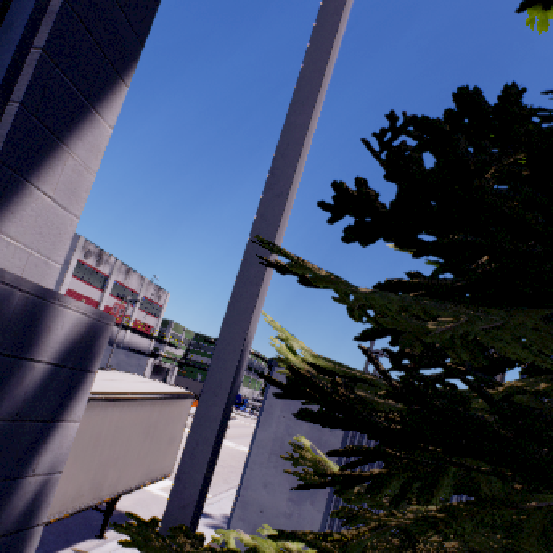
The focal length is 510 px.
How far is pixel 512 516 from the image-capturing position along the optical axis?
1.79 m

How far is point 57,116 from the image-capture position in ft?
6.21

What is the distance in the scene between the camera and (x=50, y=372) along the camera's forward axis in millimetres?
1844

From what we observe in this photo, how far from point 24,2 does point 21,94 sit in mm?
319

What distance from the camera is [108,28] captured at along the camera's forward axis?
2071 millimetres

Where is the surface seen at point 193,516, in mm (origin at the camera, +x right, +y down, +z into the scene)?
(-484, 1407, 2925)

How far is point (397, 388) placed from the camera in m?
1.26

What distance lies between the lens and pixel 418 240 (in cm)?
233

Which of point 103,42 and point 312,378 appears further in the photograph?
point 103,42

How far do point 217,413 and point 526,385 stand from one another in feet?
6.11

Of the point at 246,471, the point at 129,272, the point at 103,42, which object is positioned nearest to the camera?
the point at 103,42

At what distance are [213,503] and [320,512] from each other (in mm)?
16180

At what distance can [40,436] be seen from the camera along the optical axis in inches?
73.5

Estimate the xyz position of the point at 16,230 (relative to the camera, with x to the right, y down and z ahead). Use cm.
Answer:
(-93, -16, 182)

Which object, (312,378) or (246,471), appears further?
(246,471)

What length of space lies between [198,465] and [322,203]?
1.70 meters

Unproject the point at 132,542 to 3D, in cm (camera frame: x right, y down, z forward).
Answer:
(-68, 127, 237)

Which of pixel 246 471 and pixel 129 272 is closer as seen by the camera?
pixel 246 471

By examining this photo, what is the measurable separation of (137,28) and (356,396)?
6.00 ft

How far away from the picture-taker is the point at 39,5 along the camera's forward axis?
177 centimetres

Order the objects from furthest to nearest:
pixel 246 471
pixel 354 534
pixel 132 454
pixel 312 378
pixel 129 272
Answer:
1. pixel 129 272
2. pixel 132 454
3. pixel 246 471
4. pixel 354 534
5. pixel 312 378

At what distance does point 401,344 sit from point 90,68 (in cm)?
157

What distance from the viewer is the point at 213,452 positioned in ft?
9.88
